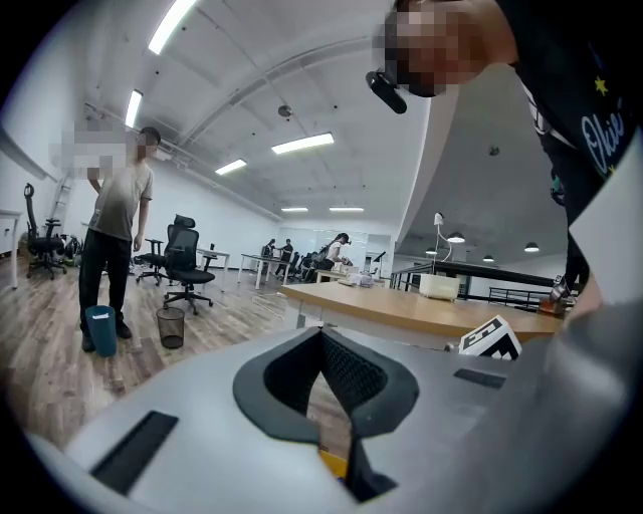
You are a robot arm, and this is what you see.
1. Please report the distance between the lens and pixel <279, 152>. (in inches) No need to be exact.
Approx. 98 in.
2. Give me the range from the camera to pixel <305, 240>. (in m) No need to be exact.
Approx. 6.38 m.
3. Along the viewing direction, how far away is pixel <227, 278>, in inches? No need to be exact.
Approx. 149 in.
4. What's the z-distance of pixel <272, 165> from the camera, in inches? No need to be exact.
Approx. 168 in.
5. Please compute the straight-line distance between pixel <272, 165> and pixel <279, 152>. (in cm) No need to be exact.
Approx. 213 cm.
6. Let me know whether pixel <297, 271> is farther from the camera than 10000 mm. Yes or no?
No.
